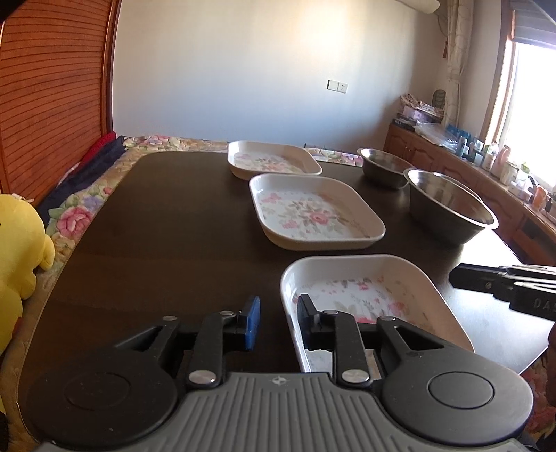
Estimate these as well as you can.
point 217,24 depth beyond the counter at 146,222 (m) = 1.15
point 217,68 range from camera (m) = 1.63
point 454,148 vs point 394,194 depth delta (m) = 1.02
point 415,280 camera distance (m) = 0.20
